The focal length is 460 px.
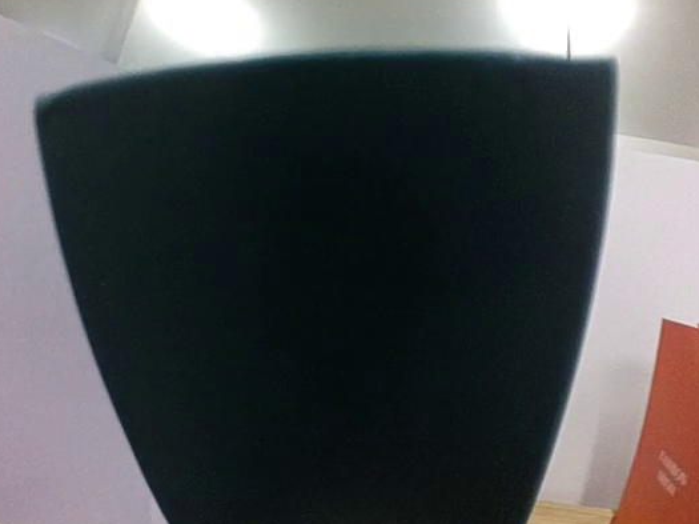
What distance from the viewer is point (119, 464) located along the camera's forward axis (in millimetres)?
729

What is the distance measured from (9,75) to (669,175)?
913mm

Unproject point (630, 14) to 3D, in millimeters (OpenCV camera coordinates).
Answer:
(462, -411, 582)

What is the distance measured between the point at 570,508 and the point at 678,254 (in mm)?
358

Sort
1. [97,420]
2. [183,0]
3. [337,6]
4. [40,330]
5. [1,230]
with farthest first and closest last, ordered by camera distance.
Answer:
[183,0] → [337,6] → [97,420] → [40,330] → [1,230]

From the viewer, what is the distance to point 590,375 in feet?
1.800

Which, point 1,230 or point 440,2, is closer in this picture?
point 1,230

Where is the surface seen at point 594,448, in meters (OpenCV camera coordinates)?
(0.340, 0.259, 0.538)

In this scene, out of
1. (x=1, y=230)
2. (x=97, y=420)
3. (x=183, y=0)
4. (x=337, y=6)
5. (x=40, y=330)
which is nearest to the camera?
(x=1, y=230)

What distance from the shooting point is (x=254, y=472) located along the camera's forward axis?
0.195 ft

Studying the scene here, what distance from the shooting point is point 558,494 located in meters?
0.552

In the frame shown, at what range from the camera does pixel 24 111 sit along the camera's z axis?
0.506 m

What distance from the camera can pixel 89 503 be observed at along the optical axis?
0.656m

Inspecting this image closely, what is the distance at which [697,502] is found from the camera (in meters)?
0.242

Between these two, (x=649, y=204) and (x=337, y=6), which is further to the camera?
(x=337, y=6)

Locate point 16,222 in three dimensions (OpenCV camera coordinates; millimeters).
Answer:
(-464, -56, 522)

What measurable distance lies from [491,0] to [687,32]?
0.348 metres

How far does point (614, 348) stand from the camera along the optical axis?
0.538 metres

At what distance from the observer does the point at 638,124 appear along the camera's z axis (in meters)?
0.582

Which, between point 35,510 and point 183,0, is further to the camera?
point 183,0

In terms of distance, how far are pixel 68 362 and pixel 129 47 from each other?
84.0 cm

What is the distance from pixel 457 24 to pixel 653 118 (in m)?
0.370
